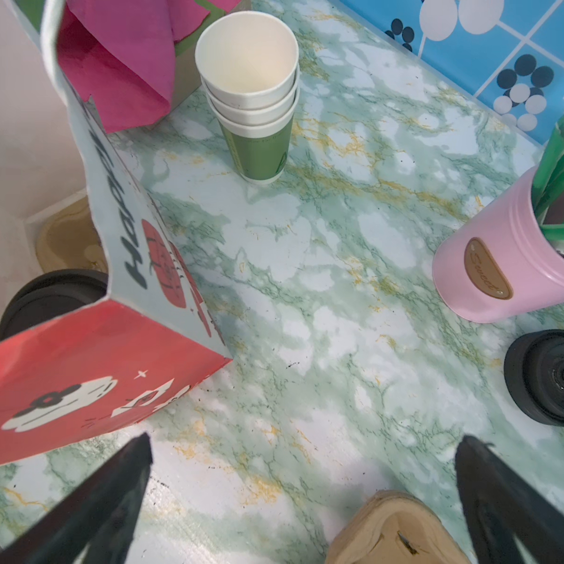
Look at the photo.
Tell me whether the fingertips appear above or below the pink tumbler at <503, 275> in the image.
below
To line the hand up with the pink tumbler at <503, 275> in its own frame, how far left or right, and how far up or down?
6.9 in right, 1.2 in down
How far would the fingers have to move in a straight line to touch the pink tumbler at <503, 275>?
around 9.8 in
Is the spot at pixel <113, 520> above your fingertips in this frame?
no
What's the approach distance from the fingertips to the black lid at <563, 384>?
around 6.7 in
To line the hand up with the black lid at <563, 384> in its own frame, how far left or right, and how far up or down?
10.2 in right, 5.4 in down
